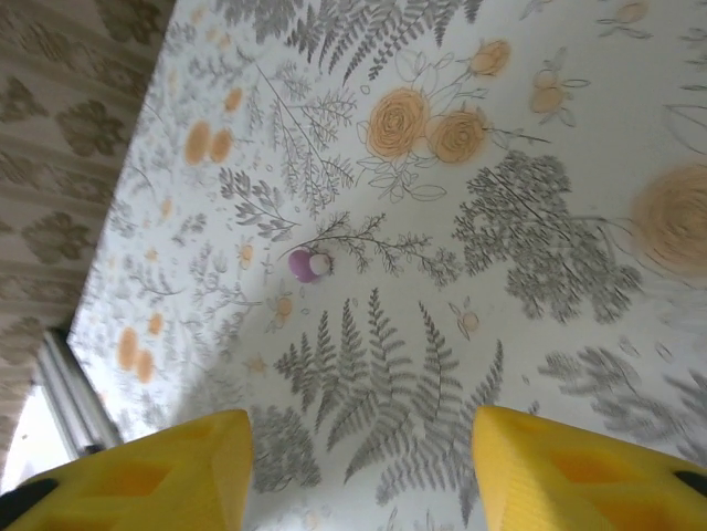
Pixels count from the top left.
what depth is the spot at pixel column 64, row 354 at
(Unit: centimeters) It's roughly 51.1 centimeters from the lens.
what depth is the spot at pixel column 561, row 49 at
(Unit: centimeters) It's roughly 18.7 centimeters from the lens.
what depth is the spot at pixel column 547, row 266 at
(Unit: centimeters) It's roughly 17.7 centimeters from the lens.
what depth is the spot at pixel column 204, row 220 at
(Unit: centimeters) It's roughly 35.2 centimeters from the lens.
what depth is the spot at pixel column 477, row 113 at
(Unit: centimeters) It's roughly 20.8 centimeters from the lens.
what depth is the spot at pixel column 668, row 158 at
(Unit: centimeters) It's roughly 15.5 centimeters from the lens.
